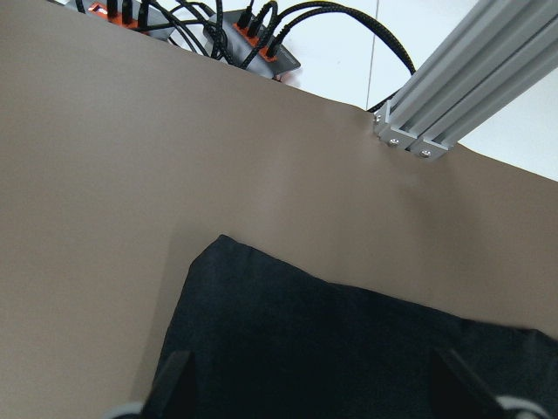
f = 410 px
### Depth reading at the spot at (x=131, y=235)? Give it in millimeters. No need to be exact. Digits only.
277

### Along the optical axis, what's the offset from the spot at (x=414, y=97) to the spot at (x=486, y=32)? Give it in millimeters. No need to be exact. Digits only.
-61

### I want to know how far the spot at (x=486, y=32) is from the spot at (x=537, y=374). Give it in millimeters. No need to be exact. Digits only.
266

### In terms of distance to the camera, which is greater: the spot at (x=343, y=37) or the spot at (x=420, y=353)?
spot at (x=343, y=37)

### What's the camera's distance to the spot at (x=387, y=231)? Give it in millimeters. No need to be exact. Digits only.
340

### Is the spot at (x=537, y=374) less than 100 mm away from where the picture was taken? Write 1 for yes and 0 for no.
0

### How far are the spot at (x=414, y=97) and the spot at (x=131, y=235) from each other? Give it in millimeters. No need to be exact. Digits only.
243

